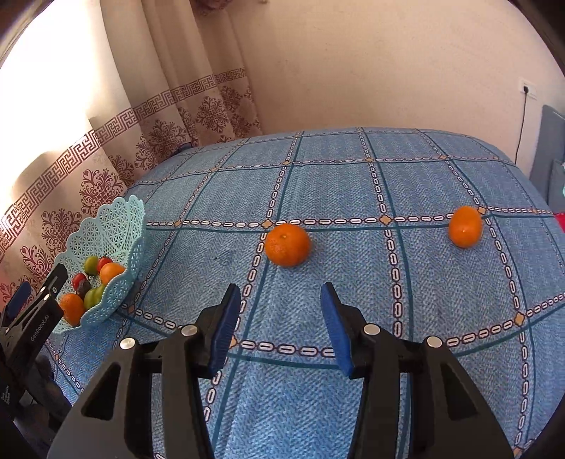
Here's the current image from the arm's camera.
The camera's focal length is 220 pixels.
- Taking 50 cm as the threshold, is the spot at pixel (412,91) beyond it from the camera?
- Yes.
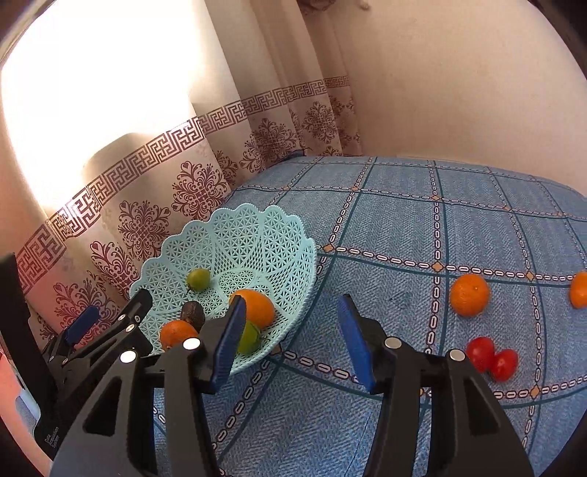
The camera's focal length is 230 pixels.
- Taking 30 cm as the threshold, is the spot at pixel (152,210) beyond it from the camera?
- Yes.
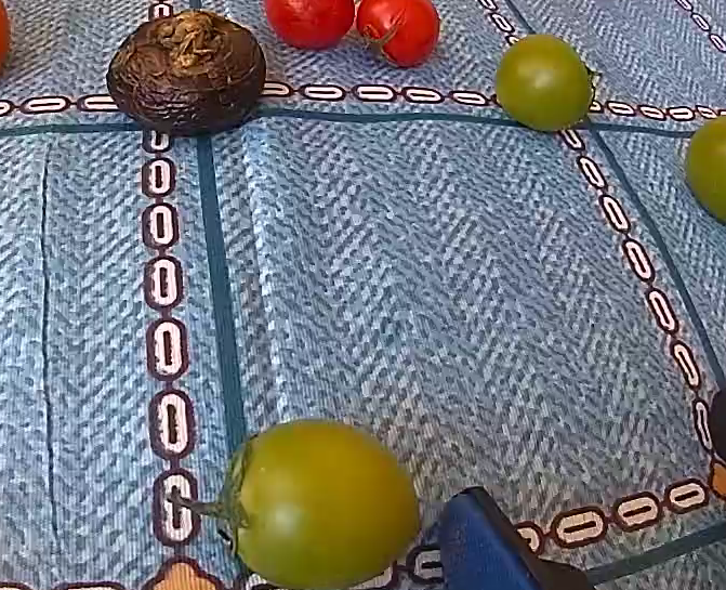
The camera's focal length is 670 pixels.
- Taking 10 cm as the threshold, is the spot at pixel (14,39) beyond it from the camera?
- Yes.
